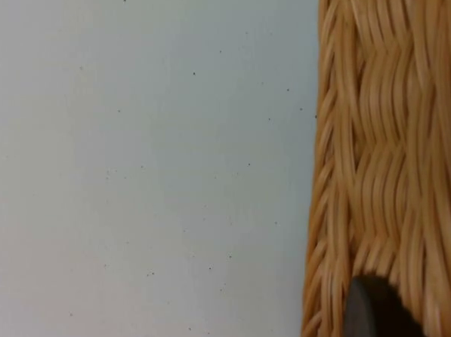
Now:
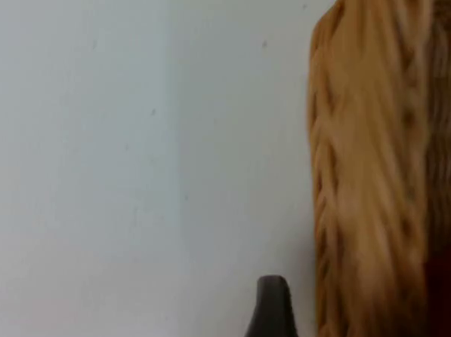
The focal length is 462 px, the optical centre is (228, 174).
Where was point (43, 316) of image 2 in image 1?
[54, 238]
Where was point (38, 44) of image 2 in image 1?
[59, 67]
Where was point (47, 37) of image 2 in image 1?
[65, 63]
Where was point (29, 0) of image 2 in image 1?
[55, 40]
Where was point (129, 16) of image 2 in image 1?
[117, 53]
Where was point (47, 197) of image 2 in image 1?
[60, 163]
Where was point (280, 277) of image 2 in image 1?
on the gripper
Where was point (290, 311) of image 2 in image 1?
on the gripper
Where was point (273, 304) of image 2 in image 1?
on the gripper
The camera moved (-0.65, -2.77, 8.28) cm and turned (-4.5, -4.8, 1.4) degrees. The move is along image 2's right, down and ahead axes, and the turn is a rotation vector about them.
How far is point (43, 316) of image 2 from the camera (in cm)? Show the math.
In image 1: (54, 238)
Lens distortion: small
Without the rotation = (54, 238) rotated by (4.5, 4.8, -1.4) degrees = (99, 204)
Parallax in y = 204 - 316 = -112 px
Pixels from centre = 204 - 174 = 30 px
Depth = (focal length × move down - pixels from centre × move ahead) / parallax = (462 × (-2.77) - 30 × 8.28) / (-112) = (-1279.74 - 248.4) / (-112) = -1528.14 / (-112) = 13.6 cm
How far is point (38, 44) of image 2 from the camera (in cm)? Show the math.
In image 1: (59, 67)
Lens distortion: small
Without the rotation = (59, 67) rotated by (4.5, 4.8, -1.4) degrees = (96, 35)
Parallax in x = 96 - 38 = 58 px
Pixels from centre = 96 - 228 = -132 px
Depth = (focal length × move right - pixels from centre × move ahead) / parallax = (462 × (-0.65) - (-132) × 8.28) / 58 = (-300.3 - (-1092.96)) / 58 = 792.66 / 58 = 13.7 cm
